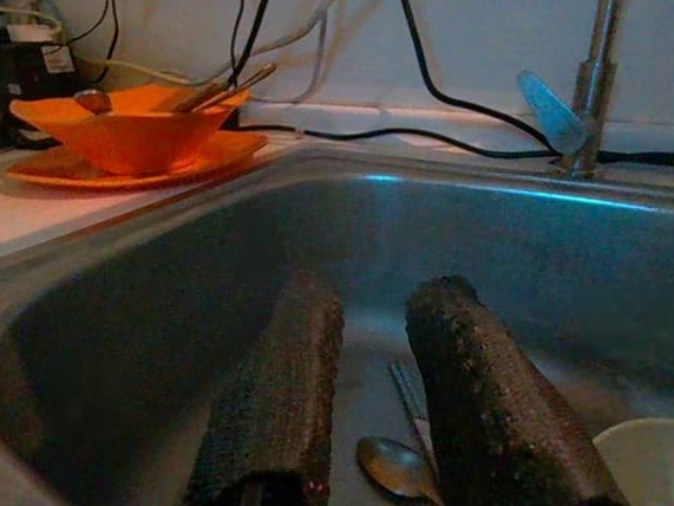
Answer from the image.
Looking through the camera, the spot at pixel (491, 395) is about 0.065 meters away.
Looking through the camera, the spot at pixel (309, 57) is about 0.535 meters away.
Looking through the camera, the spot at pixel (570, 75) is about 0.413 meters away.
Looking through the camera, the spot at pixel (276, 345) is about 0.072 meters away.
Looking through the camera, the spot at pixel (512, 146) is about 0.443 meters away.
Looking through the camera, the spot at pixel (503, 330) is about 0.078 meters away.
